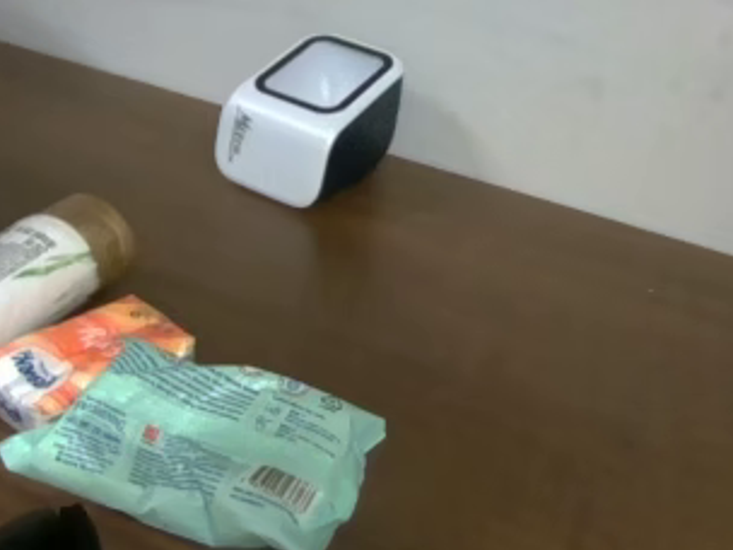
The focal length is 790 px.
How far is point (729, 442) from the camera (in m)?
0.401
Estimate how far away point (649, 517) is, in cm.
34.5
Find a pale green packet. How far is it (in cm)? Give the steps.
Position in the image: (213, 447)
Edge pixels: (80, 397), (354, 503)
Size in pixels = sqrt((354 - 80)**2 + (503 - 397)**2) = 294 px
True size ~ 10.8 cm
Depth = focal length * true size / size in pixels = 790 * 10.8 / 294 = 29.0 cm
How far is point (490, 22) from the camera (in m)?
0.581
